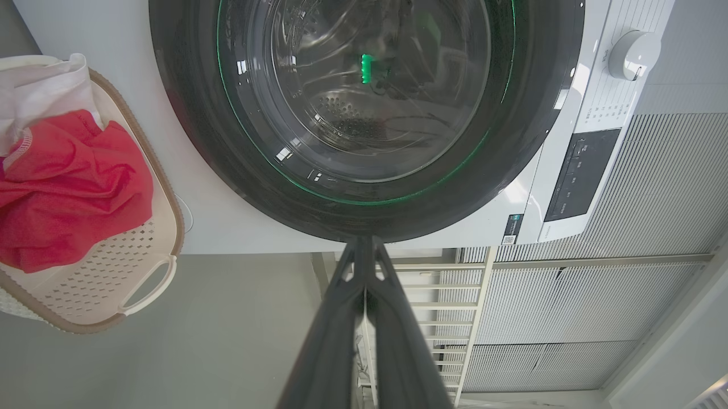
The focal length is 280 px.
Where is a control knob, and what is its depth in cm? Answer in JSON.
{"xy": [633, 53], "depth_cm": 32.8}
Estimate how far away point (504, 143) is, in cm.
36.7
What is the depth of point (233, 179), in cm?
39.6
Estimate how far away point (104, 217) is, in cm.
33.5
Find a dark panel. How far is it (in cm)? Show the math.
Position in the image: (580, 173)
Edge pixels: (562, 219), (597, 130)
Apparent size = sqrt((597 - 562)**2 + (219 - 130)**2) = 96 px
Actual size ~ 15.6 cm
Distance = focal length * actual size / apparent size = 280 * 15.6 / 96 = 45.5 cm
